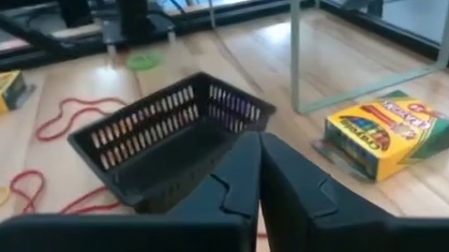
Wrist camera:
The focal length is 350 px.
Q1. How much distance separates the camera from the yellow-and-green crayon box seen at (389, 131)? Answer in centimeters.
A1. 31.6

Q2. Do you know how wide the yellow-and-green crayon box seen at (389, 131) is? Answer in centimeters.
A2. 10.2

